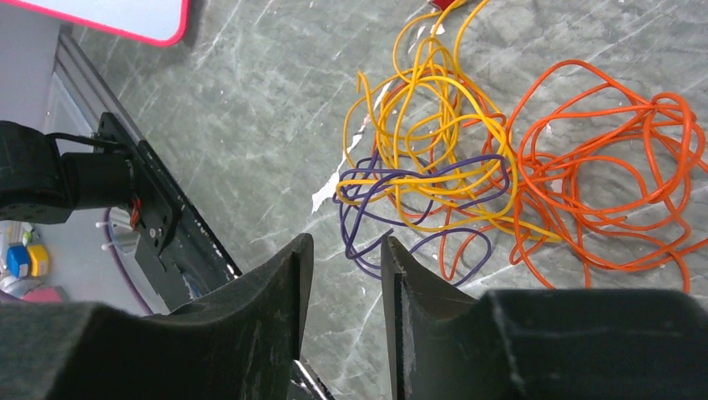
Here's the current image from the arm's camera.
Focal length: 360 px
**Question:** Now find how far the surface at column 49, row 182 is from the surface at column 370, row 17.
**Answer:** 32.3 cm

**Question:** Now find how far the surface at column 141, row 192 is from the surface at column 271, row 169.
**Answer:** 20.4 cm

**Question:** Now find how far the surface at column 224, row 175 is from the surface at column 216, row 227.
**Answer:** 5.3 cm

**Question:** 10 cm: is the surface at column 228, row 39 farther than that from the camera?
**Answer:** yes

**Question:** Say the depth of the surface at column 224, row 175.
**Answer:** 33.8 cm

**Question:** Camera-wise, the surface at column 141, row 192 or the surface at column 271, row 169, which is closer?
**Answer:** the surface at column 271, row 169

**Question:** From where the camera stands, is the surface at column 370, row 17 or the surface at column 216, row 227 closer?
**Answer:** the surface at column 370, row 17

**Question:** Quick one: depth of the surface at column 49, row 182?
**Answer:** 32.9 cm

